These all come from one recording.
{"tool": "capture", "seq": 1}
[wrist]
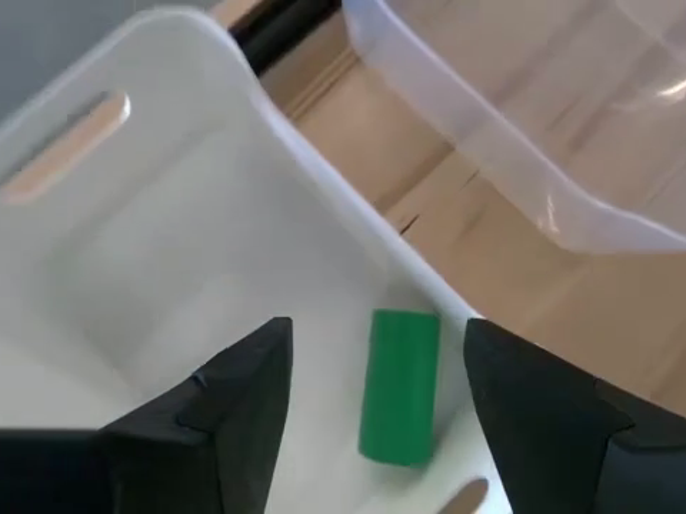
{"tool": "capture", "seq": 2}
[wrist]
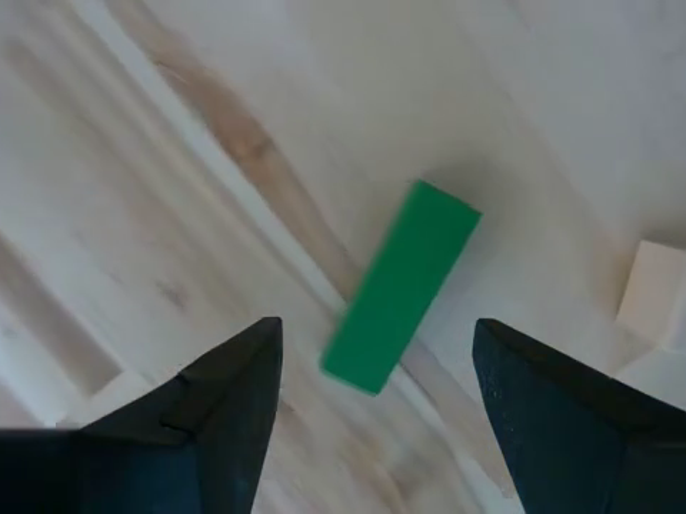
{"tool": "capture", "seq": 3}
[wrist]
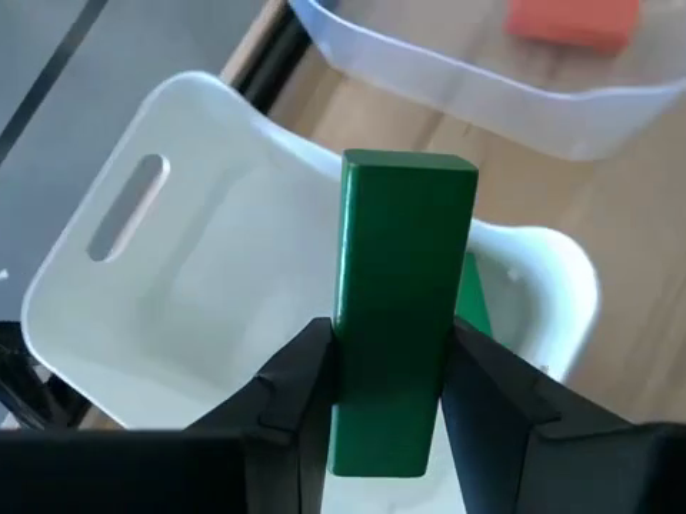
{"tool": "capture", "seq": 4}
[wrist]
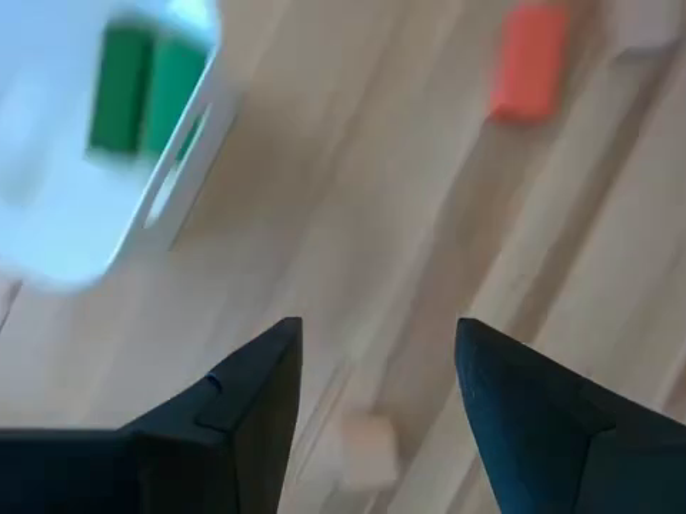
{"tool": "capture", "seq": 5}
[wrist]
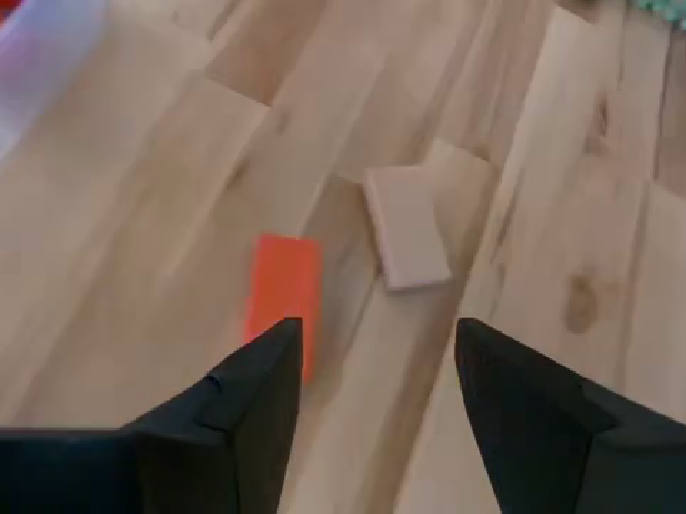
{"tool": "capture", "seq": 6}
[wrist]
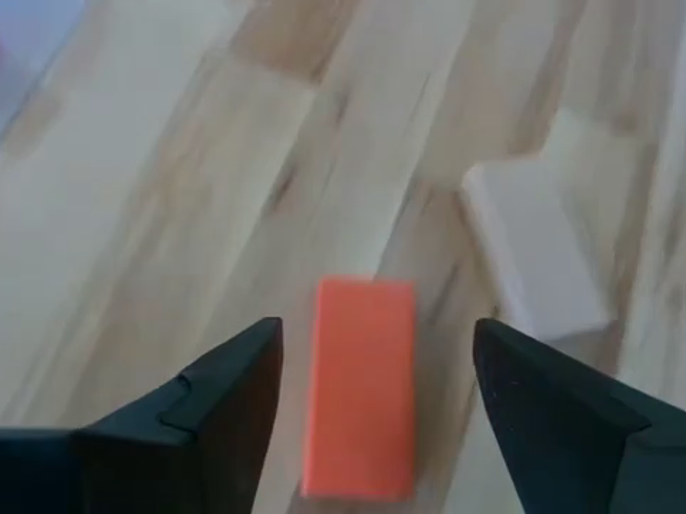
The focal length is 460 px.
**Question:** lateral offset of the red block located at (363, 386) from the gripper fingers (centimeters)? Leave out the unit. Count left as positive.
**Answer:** +0.5

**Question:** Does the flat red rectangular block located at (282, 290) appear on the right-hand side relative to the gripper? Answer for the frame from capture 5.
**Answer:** no

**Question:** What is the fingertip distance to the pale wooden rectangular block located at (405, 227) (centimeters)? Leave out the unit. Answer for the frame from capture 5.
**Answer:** 12.3

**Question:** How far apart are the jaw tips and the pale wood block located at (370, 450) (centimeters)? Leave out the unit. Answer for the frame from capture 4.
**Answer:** 19.2

